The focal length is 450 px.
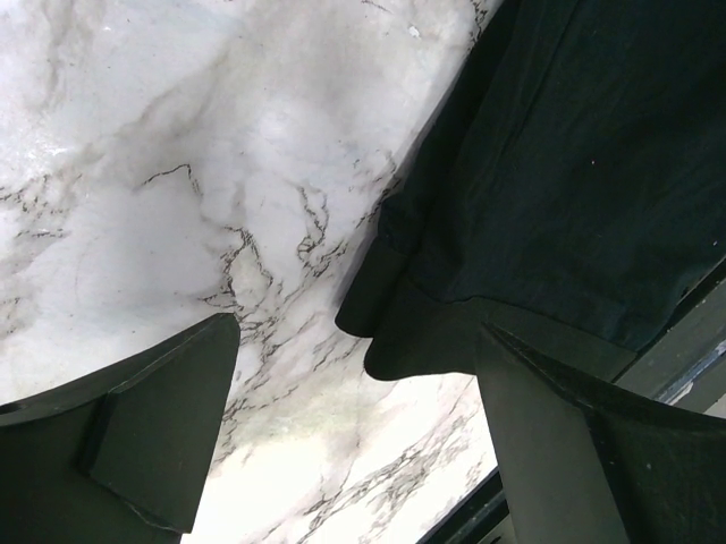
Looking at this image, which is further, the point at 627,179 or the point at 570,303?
the point at 570,303

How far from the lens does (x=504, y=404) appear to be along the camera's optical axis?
0.114 metres

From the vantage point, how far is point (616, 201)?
18.9cm

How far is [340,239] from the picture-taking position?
0.162 metres

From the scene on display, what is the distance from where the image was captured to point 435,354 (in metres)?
0.190

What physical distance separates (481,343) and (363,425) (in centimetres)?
10.3

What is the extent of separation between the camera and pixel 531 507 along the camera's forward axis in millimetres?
95

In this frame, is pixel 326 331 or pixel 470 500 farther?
pixel 470 500

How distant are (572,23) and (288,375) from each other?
0.540ft

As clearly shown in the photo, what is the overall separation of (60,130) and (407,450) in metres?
0.211

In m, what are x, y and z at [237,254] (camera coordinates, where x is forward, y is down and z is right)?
(0.151, -0.008, -0.044)

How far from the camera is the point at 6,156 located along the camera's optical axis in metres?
0.116

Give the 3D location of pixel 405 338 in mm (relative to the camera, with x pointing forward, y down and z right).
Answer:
(173, 24, 15)

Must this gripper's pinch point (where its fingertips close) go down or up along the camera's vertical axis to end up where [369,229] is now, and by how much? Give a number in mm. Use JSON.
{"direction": "up", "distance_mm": 36}

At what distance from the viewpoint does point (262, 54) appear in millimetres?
124

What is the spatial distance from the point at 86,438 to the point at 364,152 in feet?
0.368

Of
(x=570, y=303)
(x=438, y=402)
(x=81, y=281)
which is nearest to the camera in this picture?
(x=81, y=281)

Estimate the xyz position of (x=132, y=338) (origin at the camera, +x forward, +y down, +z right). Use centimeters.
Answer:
(15.4, 2.1, -8.1)

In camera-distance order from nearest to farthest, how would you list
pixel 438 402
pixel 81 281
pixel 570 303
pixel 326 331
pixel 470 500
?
pixel 81 281
pixel 326 331
pixel 570 303
pixel 438 402
pixel 470 500

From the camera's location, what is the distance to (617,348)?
0.802 feet

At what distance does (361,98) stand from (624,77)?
3.90 inches

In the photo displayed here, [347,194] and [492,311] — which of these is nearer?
[347,194]

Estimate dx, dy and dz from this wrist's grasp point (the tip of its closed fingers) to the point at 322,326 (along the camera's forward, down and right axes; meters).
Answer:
(0.030, 0.001, -0.011)

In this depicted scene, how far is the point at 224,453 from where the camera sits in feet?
0.645

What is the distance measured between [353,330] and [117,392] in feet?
0.350

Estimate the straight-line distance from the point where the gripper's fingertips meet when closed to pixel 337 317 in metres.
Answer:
0.027

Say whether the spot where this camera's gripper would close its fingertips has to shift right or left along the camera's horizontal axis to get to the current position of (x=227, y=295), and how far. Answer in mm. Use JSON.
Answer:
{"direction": "left", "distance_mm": 43}
